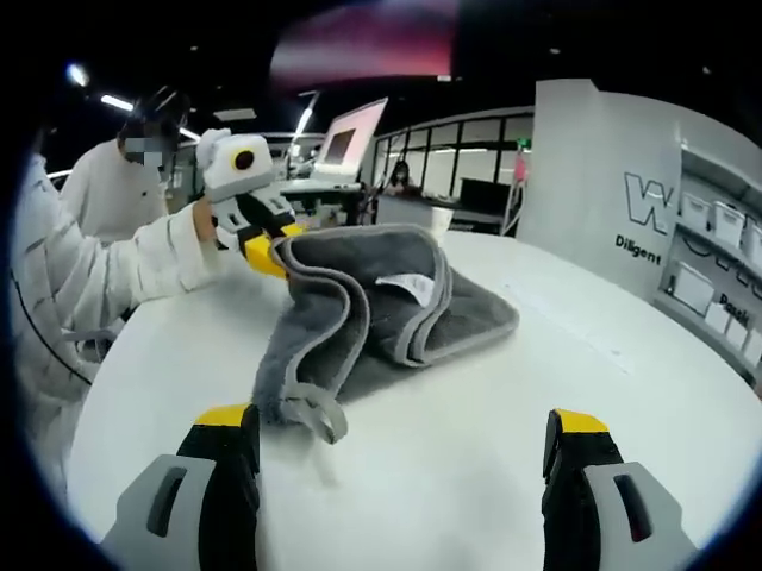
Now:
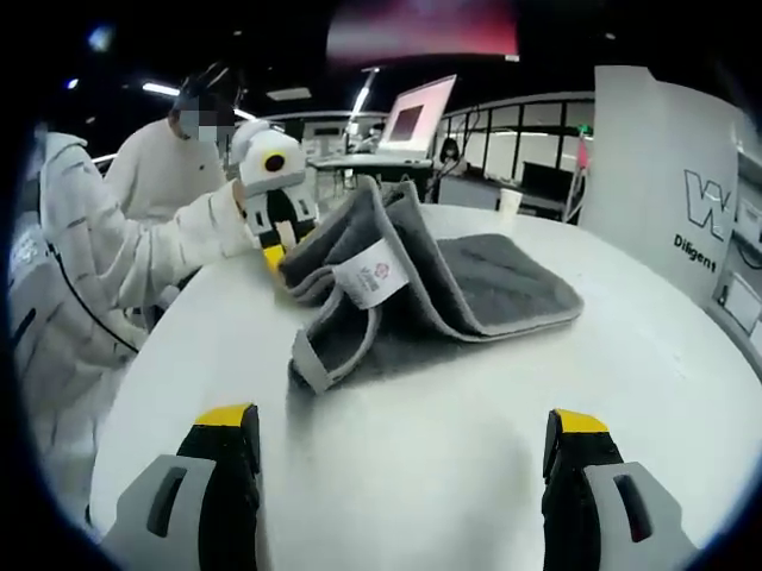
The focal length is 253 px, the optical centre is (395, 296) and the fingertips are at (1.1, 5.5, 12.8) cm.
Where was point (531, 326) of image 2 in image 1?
[465, 347]
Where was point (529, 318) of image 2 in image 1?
[464, 338]
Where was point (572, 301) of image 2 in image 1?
[506, 315]
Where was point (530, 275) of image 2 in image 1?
[464, 294]
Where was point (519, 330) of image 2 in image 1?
[454, 352]
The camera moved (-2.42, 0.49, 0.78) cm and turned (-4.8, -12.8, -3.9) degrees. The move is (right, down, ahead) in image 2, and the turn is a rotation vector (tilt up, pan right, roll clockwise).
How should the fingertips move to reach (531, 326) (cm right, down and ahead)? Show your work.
Match in image 1: (465, 347)
Lens distortion: too large to triangulate
Estimated depth ~ 18.6 cm
Right of the camera ~ 11.2 cm
Down from the camera ~ 2.4 cm
From the fingertips = (right, down, depth) - fingertips = (11.2, 2.4, 18.6) - (1.1, 5.5, 12.8) = (10.1, -3.1, 5.8) cm
If I closed now, would that point be between the fingertips? no
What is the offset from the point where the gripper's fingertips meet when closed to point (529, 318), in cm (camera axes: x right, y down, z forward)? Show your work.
Match in image 1: (464, 338)
Lens distortion: too large to triangulate
Estimated depth ~ 18.9 cm
Right of the camera ~ 11.1 cm
Down from the camera ~ 1.8 cm
From the fingertips = (right, down, depth) - fingertips = (11.1, 1.8, 18.9) - (1.1, 5.5, 12.8) = (10.0, -3.7, 6.1) cm
If I closed now, would that point be between the fingertips? no
